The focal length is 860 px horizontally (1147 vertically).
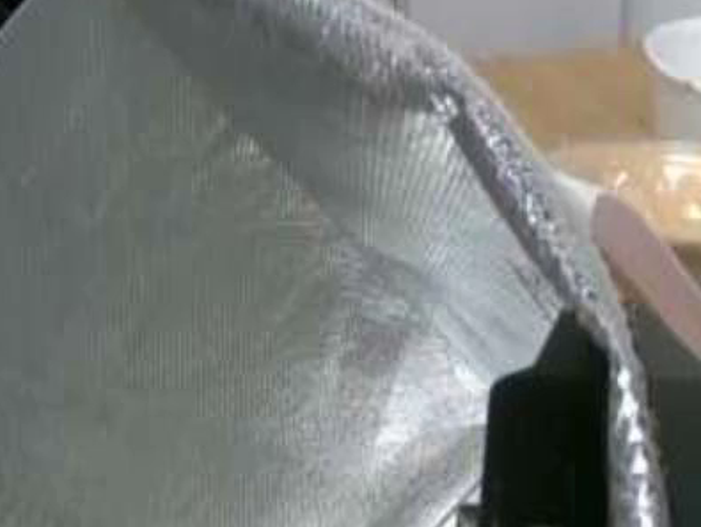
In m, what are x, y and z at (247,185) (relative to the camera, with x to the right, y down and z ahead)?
(-0.019, -0.011, 0.181)

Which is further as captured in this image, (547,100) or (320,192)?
(547,100)

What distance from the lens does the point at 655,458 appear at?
105 millimetres

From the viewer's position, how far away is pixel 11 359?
0.194 m

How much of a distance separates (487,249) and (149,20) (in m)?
0.074

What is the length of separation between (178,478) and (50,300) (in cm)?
3.8

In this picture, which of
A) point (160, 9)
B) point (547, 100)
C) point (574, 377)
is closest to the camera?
point (574, 377)

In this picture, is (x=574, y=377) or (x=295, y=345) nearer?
(x=574, y=377)

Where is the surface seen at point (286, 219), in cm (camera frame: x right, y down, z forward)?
(-1.2, -0.6, 18.0)

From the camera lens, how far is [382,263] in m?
0.174

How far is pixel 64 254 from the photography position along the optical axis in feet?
0.628

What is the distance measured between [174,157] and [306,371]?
4.1 centimetres

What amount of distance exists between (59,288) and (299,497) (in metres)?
0.058

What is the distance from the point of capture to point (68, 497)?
0.199m

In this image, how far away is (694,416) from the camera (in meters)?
0.114

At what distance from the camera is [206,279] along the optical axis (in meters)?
0.189

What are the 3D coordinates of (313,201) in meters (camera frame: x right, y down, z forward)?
(-0.006, -0.009, 0.177)

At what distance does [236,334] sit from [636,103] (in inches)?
24.94

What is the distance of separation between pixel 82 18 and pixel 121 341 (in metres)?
0.050

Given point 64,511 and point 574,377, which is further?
point 64,511

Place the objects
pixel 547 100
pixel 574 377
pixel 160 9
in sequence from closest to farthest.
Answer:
pixel 574 377 → pixel 160 9 → pixel 547 100

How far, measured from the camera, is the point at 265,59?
158 millimetres

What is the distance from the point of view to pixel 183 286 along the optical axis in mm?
190
